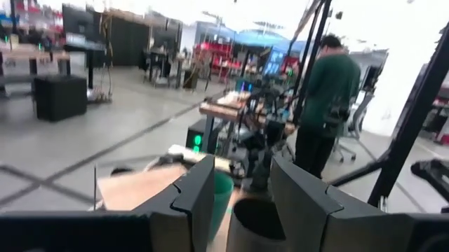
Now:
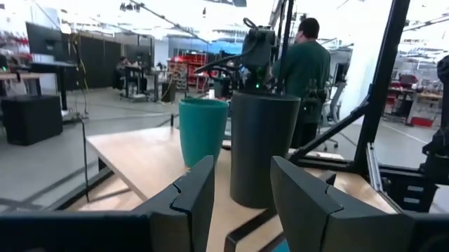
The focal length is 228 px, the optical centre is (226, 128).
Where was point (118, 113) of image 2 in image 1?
[140, 97]
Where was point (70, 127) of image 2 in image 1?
[94, 107]
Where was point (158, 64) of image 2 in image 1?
[184, 49]
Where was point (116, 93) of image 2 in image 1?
[140, 74]
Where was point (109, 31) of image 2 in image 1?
[139, 12]
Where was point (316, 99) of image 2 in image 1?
[338, 119]
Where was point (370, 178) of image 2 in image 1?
hidden
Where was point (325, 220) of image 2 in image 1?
on the gripper
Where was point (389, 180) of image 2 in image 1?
hidden
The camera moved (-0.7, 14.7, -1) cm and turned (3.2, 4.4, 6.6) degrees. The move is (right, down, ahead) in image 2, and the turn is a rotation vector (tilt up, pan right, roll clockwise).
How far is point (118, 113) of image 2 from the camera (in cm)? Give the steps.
Match in image 1: (140, 97)
Lens distortion: small
Without the rotation = (140, 97) rotated by (-3.2, -4.4, -6.6) degrees = (117, 120)
Disparity in y = 120 - 113 = 7 px, too small to triangulate
Depth: about 462.1 cm
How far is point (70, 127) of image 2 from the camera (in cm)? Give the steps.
Match in image 1: (94, 107)
Lens distortion: small
Without the rotation = (94, 107) rotated by (-3.2, -4.4, -6.6) degrees = (69, 136)
Disparity in y = 136 - 127 = 9 px, too small to triangulate
Depth: about 364.4 cm
